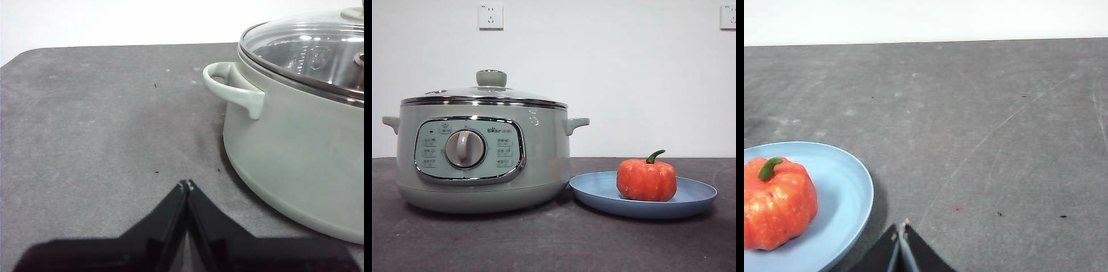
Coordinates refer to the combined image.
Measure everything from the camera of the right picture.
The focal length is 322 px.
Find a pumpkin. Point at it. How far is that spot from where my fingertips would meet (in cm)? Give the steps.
Where the fingertips would meet: pixel (900, 232), depth ≈ 13.4 cm
Pumpkin: pixel (764, 203), depth ≈ 23.7 cm
Forward = object depth - fingertip depth = 23.7 - 13.4 = 10.3 cm
Right of the fingertips ≈ -9.9 cm
Down from the fingertips ≈ -0.2 cm
Straight-line distance = sqrt(forward^2 + right^2 + down^2) = sqrt(10.3^2 + (-9.9)^2 + (-0.2)^2) = 14.3 cm
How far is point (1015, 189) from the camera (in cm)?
31.3
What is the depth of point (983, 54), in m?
0.631
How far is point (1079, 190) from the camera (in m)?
0.306
